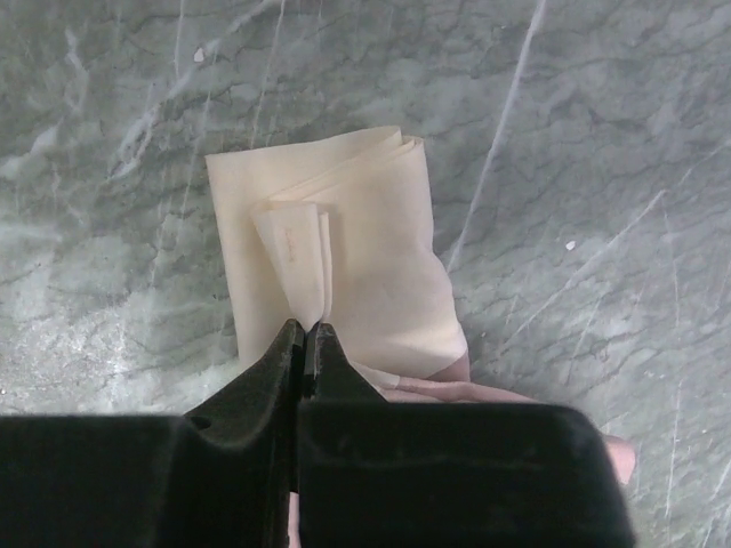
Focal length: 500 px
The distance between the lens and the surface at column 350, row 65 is fifteen centimetres.
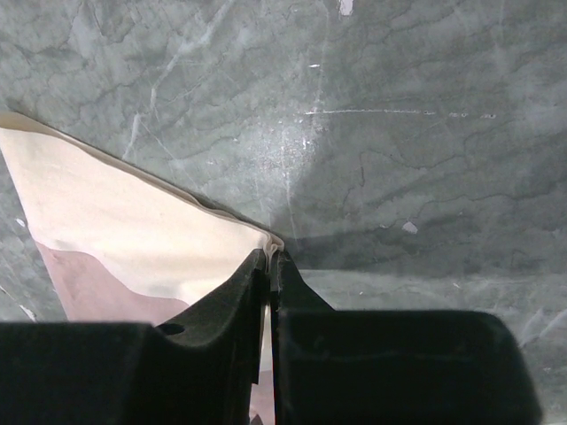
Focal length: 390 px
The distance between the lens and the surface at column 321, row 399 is three centimetres.
